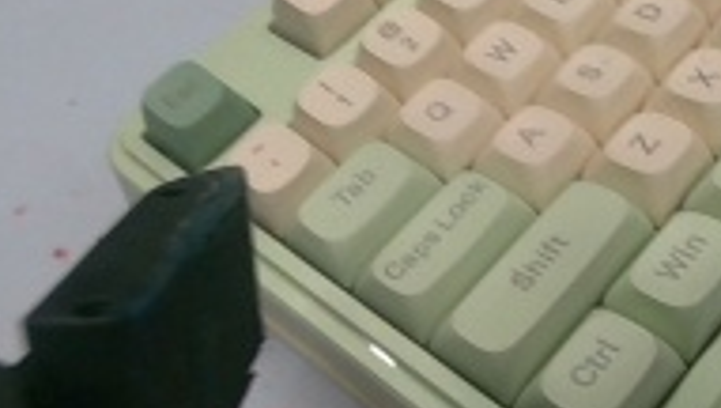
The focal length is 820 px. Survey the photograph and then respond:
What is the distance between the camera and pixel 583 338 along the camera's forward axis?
12.5 cm

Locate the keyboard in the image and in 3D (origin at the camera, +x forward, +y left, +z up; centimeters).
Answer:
[549, 187], at (14.6, -3.4, 0.3)

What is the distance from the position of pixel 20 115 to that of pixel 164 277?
0.641 ft

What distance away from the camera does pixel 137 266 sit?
0.281ft

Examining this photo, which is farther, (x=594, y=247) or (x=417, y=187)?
(x=417, y=187)

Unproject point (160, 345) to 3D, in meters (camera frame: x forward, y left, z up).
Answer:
(0.080, 0.019, -0.014)

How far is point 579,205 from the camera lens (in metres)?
0.139

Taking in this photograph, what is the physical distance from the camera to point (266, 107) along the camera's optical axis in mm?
182

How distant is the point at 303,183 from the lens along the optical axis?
15.9 centimetres

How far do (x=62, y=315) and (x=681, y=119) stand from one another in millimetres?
113

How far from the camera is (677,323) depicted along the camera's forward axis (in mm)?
122

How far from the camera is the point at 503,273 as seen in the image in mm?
135

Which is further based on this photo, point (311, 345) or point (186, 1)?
point (186, 1)

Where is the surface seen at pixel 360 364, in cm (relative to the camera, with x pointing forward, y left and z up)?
(14.1, 0.0, -2.8)

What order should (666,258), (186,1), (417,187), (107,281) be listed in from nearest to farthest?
(107,281), (666,258), (417,187), (186,1)

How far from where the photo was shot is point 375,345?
141 millimetres

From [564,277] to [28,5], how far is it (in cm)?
23.1

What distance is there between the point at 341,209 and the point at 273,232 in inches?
0.64
